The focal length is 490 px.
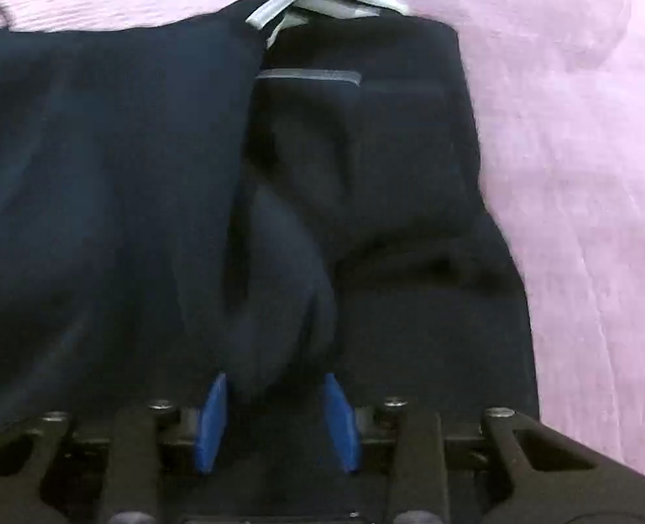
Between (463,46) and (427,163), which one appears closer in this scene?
(427,163)

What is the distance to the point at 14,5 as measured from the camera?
0.36m

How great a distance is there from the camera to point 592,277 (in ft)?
0.80

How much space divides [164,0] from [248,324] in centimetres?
32.6

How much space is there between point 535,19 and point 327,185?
0.32 metres

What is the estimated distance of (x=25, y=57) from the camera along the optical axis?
21.9 centimetres

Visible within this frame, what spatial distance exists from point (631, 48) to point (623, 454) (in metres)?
0.41

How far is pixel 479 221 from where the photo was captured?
0.22 meters

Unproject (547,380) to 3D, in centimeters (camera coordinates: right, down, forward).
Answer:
(10.8, 5.6, 20.9)

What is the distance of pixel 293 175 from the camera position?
0.759 feet

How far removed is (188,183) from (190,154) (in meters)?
0.01

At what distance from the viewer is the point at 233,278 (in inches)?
7.25

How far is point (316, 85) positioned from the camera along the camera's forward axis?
247mm

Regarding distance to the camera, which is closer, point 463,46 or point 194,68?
point 194,68

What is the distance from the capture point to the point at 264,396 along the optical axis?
180mm

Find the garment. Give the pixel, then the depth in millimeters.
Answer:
(75, 201), 190 millimeters

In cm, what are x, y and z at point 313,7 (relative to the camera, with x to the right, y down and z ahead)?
(-0.3, -16.0, 27.8)

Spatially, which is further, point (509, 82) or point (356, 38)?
point (509, 82)
